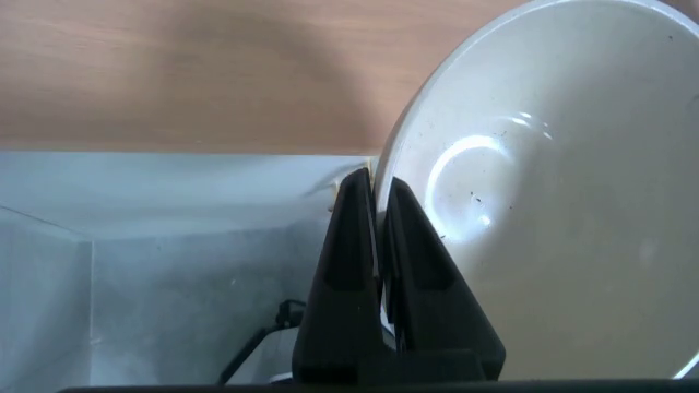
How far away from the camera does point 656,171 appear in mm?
142

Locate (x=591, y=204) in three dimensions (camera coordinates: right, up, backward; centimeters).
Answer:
(11.0, -0.2, -15.9)

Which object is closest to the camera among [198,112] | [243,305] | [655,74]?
[655,74]

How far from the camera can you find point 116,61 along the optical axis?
0.180 meters

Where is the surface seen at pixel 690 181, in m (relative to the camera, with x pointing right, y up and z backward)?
(0.131, 0.007, -0.134)

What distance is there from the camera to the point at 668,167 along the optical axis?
13.8 cm

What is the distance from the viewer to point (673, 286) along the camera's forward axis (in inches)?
5.52

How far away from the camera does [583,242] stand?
162 mm

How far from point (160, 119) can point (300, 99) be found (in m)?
0.080

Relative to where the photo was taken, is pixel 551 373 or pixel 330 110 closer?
pixel 551 373

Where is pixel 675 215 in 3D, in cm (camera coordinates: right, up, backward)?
(13.1, -0.6, -14.0)

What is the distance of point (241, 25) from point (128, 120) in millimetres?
89

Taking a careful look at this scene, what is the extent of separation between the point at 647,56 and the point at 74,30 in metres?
0.249

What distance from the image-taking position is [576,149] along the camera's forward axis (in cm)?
15.6

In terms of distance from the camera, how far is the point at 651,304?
14.4cm

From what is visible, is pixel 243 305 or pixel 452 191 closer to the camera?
pixel 452 191

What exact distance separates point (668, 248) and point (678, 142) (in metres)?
0.043

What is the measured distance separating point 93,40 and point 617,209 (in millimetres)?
263

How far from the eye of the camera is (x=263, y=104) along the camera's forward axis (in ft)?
0.686

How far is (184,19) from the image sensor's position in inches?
7.91

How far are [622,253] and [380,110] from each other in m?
0.159

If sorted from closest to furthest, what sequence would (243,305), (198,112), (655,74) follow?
1. (655,74)
2. (198,112)
3. (243,305)
